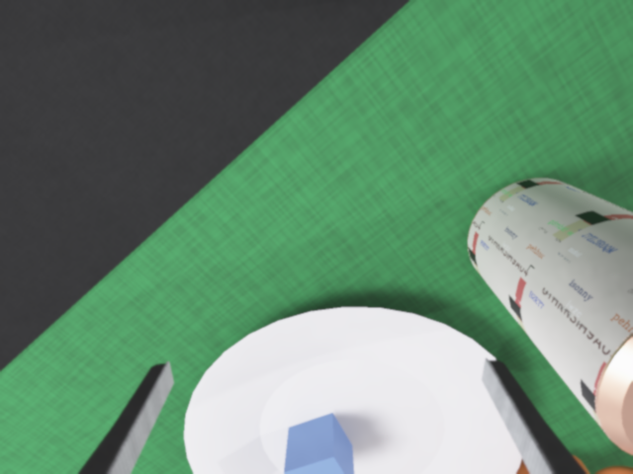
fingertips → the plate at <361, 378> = 173 millimeters
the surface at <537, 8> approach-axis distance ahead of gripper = 130 millimeters
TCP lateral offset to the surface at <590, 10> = Right: 122 millimeters
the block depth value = 249 millimeters
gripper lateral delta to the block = Left: 2 millimeters
